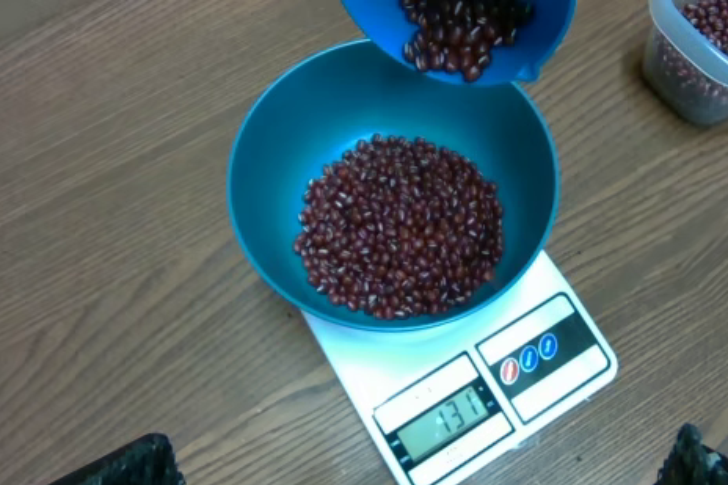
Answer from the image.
Prompt: For my lab report, what is the width of the beans at (400, 223), in centimeters?
Response: Approximately 12.7 cm.

Prompt: Compare the depth of the table at (82, 236) and the bowl at (264, 142); which is closer to the camera?
Response: The bowl.

Prompt: Tell me the distance from the viewpoint to the beans at (400, 223). I need it in centimeters.
Response: Approximately 30.1 cm.

Prompt: Could you work out the distance between the bowl at (264, 142) and the table at (82, 236), in centimeters?
Response: Approximately 17.9 cm.

Prompt: Can you tell how far the scale at (554, 353) is from the camera, in centimeters?
Response: Approximately 31.6 cm.

